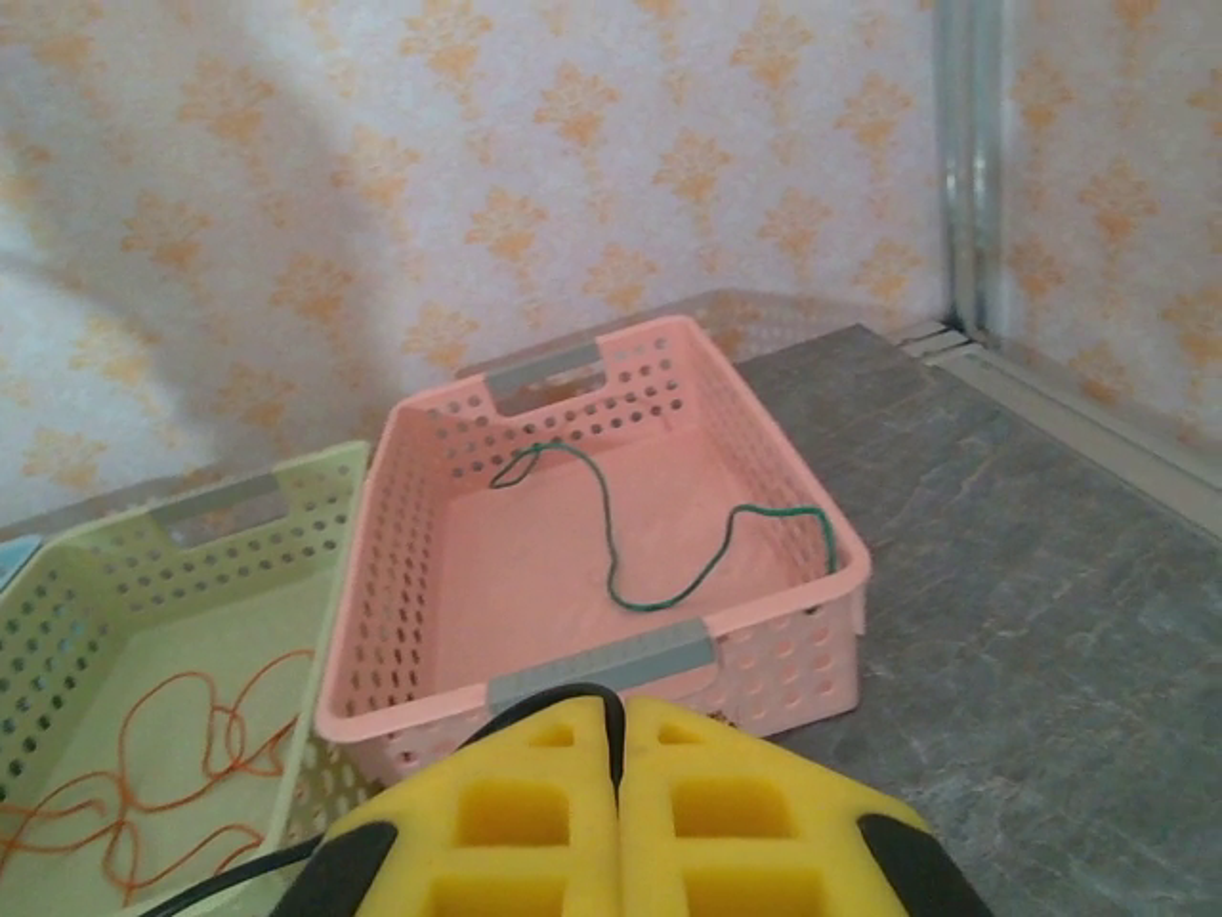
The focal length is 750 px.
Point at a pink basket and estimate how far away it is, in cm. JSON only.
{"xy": [478, 606], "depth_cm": 42.6}
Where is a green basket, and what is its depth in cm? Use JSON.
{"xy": [214, 581], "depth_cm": 48.2}
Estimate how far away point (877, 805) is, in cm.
6.5
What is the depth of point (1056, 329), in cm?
55.2
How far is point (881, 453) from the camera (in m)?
0.461
